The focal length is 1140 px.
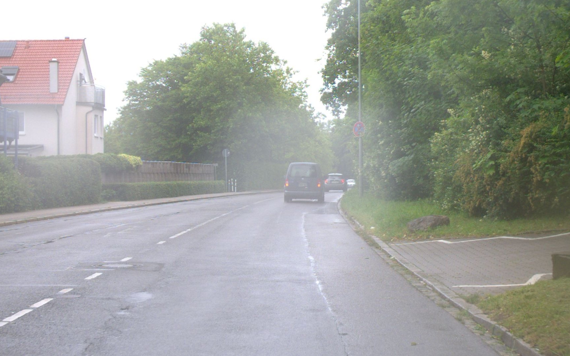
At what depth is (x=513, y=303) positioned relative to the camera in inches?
473

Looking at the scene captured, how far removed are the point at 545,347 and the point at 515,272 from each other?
674cm

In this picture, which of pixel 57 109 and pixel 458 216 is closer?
pixel 458 216

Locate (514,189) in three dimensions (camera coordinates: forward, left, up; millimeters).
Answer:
(22783, -4600, -233)

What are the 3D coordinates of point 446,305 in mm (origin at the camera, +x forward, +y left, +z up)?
(12755, -1818, -1429)

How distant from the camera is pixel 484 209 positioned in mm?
25111

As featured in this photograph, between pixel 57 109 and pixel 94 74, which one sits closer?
pixel 57 109

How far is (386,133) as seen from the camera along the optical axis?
124 feet

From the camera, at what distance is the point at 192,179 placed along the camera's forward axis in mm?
72982

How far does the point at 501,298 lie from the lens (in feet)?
42.4

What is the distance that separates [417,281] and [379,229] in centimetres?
1100

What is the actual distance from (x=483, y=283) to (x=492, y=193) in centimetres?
954

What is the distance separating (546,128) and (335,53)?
54250 millimetres

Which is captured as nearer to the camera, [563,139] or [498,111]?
[563,139]

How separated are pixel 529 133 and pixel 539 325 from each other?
44.4 feet

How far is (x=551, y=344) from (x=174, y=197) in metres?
54.6

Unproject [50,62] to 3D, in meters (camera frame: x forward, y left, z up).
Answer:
(70.59, 14.61, 7.17)

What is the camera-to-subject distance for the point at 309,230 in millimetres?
27834

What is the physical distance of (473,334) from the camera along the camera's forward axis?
1053 cm

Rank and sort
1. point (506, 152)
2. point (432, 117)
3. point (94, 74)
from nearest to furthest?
point (506, 152)
point (432, 117)
point (94, 74)

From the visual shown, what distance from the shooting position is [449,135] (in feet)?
97.9

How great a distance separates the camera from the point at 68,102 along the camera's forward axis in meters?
67.1

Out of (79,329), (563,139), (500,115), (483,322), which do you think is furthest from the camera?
(500,115)
